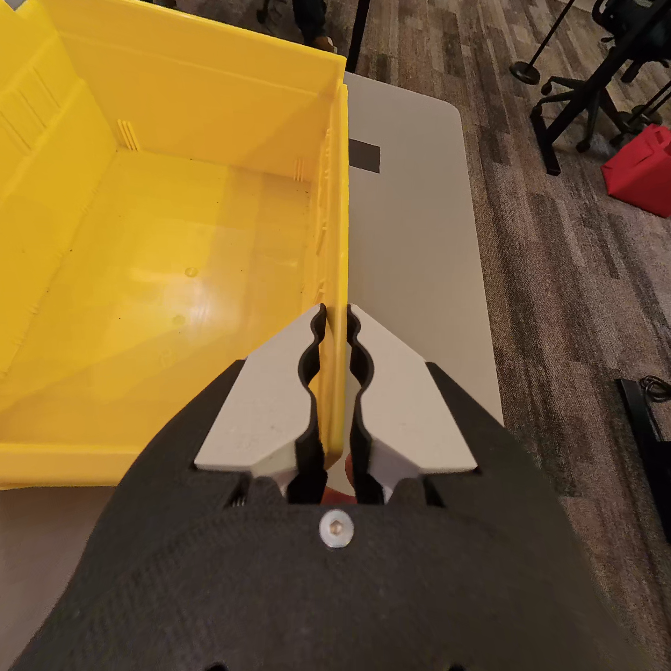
What's the depth to point 533,301?
A: 85.4 inches
B: 49.4 inches
Answer: B: 49.4 inches
Not the pixel distance, the real one: how far is point 12,85 from point 15,23?
A: 0.3 inches
B: 0.7 inches
C: 3.0 inches
D: 1.4 inches
Answer: D: 1.4 inches
Estimate the camera's range to point 300,496.
A: 12.5 inches
B: 6.5 inches
Answer: B: 6.5 inches
